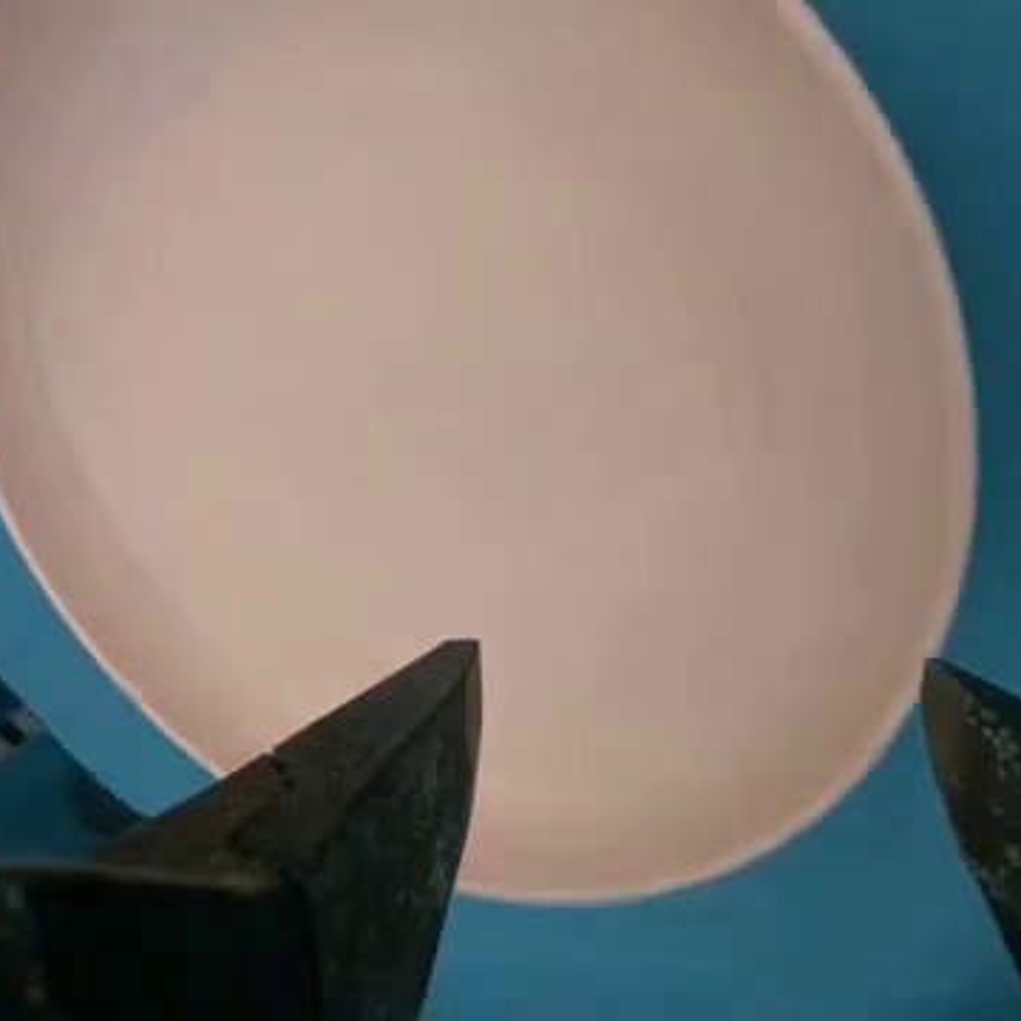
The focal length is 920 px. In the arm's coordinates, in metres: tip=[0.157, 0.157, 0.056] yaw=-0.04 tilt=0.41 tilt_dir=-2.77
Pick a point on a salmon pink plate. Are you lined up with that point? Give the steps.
Salmon pink plate: pixel (443, 426)
Spot straight below the gripper: (783, 474)
Offset right in the image ≈ -0.070 m
Offset up in the image ≈ -0.006 m (measured in the arm's xy plane; from this camera angle, the point appears above the landing spot)
Image right, in the arm's axes = (cos(yaw), sin(yaw)) = (cos(-0.04), sin(-0.04)) = (0.999, -0.040)
Image up, in the arm's axes = (-sin(yaw), cos(yaw)) = (0.040, 0.999)
Move = offset right × image right + offset up × image up = -0.070 × (0.999, -0.040) + (-0.006) × (0.040, 0.999) = (-0.070, -0.003) m
New position = tip + move = (0.157, 0.157) + (-0.070, -0.003) = (0.087, 0.154) m
Distance to move = √((-0.070)² + (-0.003)²) = 0.070 m
Lined up (within 0.02 m)? 0.070 ≥ 0.02, so no
